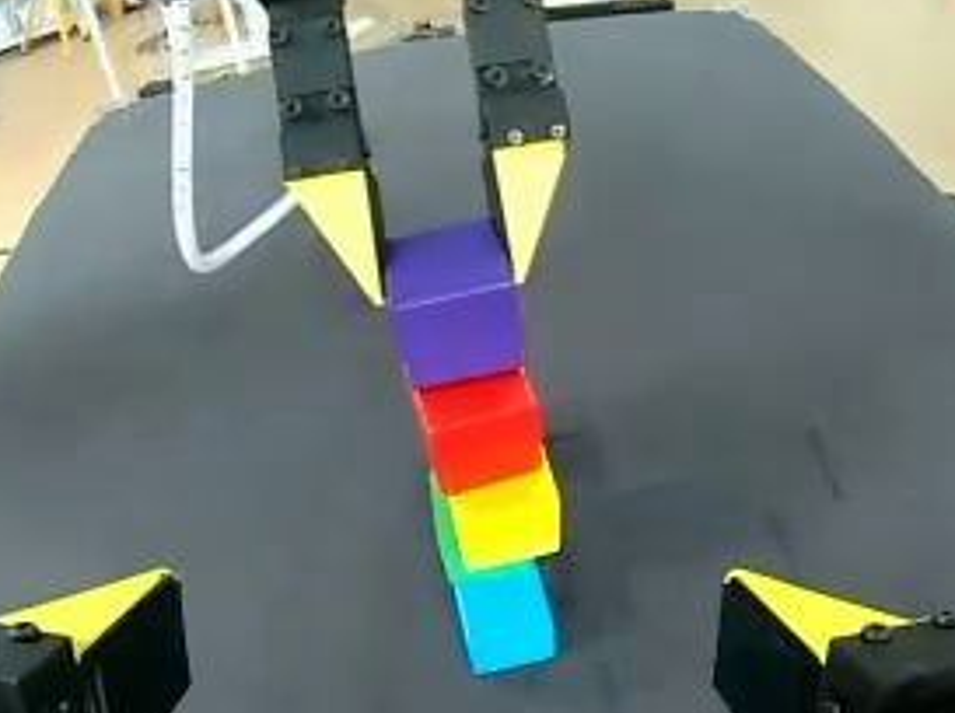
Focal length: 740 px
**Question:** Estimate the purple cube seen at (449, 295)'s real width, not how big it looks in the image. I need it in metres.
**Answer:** around 0.030 meters

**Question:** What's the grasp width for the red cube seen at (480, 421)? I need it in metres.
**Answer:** around 0.031 meters

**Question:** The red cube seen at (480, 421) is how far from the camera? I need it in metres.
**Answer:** around 0.187 meters

